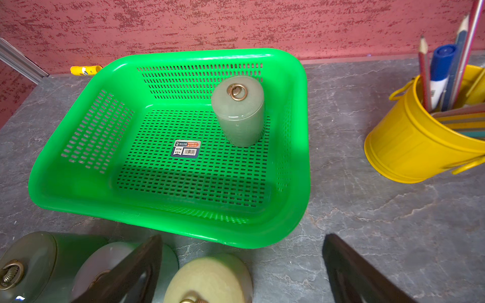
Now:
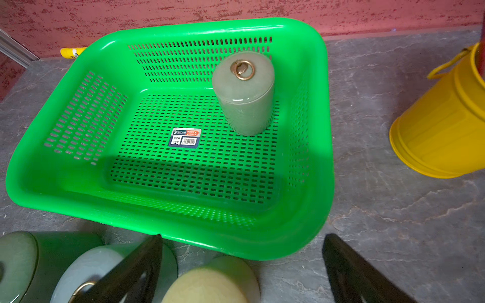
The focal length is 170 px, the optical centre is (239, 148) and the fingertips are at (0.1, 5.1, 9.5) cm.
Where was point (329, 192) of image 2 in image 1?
[306, 193]
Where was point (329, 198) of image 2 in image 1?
[305, 198]
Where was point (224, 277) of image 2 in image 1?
[221, 265]
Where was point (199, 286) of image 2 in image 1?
[200, 272]
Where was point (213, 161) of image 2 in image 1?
[211, 169]
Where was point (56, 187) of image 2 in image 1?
[71, 192]
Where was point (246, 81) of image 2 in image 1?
[240, 101]
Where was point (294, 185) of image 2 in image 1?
[281, 189]
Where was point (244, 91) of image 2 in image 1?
[238, 110]
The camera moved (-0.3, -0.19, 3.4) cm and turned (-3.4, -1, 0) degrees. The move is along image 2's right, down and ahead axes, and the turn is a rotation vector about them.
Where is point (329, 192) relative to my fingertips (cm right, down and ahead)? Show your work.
In image 1: (306, 193)
Lens distortion: small
Corrected for the turn = (306, 193) rotated by (3.4, 1, 0) degrees = (308, 183)
Disparity in x = 308 - 329 = -21 px
Pixels from centre = 308 - 239 = 69 px
Depth = (focal length × move right - pixels from centre × move ahead) / disparity = (170 × (-0.3) - 69 × 3.4) / (-21) = (-51 - 234.6) / (-21) = -285.6 / (-21) = 13.6 cm
Right of the camera ≈ 7.2 cm
Down from the camera ≈ 3.3 cm
From the fingertips = (right, down, depth) - fingertips = (7.2, 3.3, 13.6) - (0.1, 5.1, 9.5) = (7.1, -1.8, 4.1) cm
If I closed now, would that point be between the fingertips? no
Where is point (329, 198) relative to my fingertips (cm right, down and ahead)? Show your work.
In image 1: (305, 198)
Lens distortion: small
Corrected for the turn = (305, 198) rotated by (3.4, 1, 0) degrees = (307, 188)
Disparity in x = 307 - 329 = -22 px
Pixels from centre = 307 - 239 = 68 px
Depth = (focal length × move right - pixels from centre × move ahead) / disparity = (170 × (-0.3) - 68 × 3.4) / (-22) = (-51 - 231.2) / (-22) = -282.2 / (-22) = 12.8 cm
Right of the camera ≈ 6.8 cm
Down from the camera ≈ 3.5 cm
From the fingertips = (right, down, depth) - fingertips = (6.8, 3.5, 12.8) - (0.1, 5.1, 9.5) = (6.7, -1.6, 3.3) cm
If I closed now, would that point be between the fingertips? no
